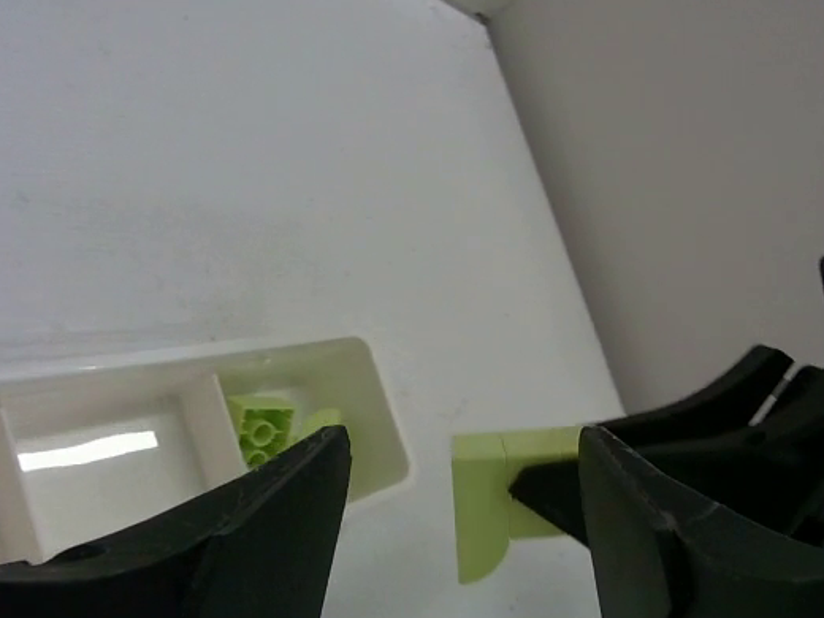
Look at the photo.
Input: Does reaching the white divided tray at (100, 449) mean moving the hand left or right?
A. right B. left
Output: B. left
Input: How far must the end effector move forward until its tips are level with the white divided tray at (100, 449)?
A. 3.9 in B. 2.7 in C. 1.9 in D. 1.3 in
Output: B. 2.7 in
